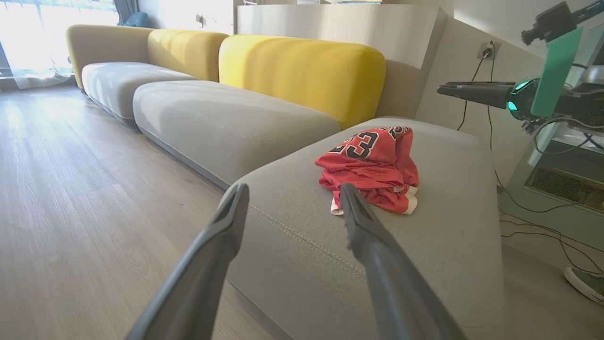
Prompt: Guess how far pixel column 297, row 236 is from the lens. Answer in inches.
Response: ~15.8 in

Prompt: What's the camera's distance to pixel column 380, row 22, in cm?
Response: ~122.1 cm

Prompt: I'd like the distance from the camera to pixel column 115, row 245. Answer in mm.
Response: ~724 mm

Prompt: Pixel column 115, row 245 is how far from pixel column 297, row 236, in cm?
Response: ~68.4 cm

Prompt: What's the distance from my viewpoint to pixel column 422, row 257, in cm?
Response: ~35.1 cm

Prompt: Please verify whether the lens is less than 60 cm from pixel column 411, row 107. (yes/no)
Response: no

